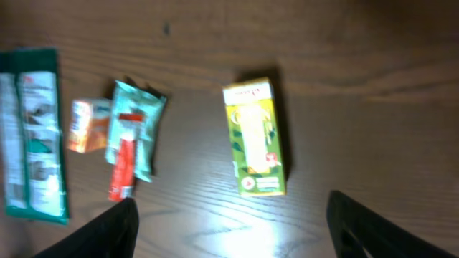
**Question:** is the green tea carton @ (247,96) thinner than 0.03 metres across
Answer in JSON.
**Answer:** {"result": false}

**Question:** Quick question, how long is the green tea carton @ (247,96)? (in metres) Answer in JSON.
**Answer:** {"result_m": 0.130}

**Question:** Looking at this photo, what's the depth of the green tea carton @ (247,96)? (in metres) Answer in JSON.
**Answer:** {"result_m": 0.262}

